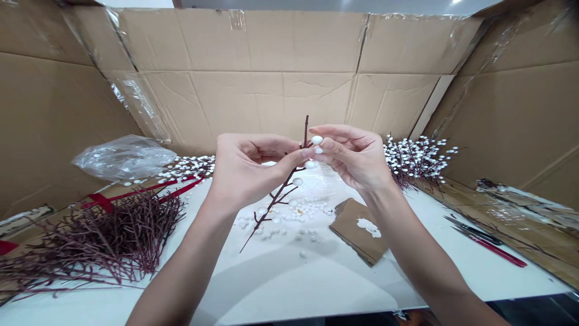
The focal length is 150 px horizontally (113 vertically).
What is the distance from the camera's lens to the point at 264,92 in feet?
1.731

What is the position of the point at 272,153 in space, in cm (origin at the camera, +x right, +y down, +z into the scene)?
(-2.5, -1.2, 16.3)

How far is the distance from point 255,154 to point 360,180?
0.119 meters

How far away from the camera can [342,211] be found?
377 millimetres

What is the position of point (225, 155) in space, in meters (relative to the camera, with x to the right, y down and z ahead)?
(-0.054, -0.006, 0.113)

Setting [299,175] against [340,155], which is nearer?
[340,155]

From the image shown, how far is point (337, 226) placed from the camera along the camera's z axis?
0.335 meters

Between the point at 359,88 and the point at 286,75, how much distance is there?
0.882ft

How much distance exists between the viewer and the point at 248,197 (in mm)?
110

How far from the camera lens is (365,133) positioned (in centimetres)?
15.9

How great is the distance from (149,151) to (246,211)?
46.7 centimetres

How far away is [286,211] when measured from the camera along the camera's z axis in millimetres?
382

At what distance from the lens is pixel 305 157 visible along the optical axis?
0.141 meters

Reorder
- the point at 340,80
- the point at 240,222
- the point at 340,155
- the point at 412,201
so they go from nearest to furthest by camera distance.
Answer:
1. the point at 340,155
2. the point at 240,222
3. the point at 412,201
4. the point at 340,80

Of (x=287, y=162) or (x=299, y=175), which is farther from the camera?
(x=299, y=175)

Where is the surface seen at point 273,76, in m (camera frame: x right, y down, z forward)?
(-0.071, -0.382, 0.492)

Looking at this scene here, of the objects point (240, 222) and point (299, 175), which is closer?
point (240, 222)

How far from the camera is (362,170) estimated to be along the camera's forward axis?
0.488 ft

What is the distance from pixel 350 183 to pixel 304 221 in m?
0.239

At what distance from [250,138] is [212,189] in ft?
0.204

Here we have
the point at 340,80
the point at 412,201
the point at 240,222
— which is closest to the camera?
the point at 240,222

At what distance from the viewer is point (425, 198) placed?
1.436ft

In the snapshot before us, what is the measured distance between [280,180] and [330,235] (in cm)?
29.5
